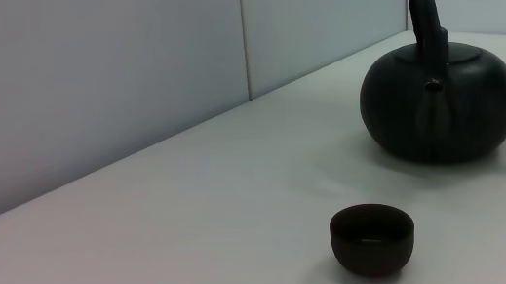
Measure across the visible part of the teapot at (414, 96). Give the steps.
Real span ≈ 11.4 cm
Edges: (371, 135), (472, 46)
Apparent span = √((472 - 371)² + (135 - 46)²) = 135 px
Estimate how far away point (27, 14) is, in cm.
48.5
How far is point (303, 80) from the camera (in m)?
0.77
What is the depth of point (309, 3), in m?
0.77
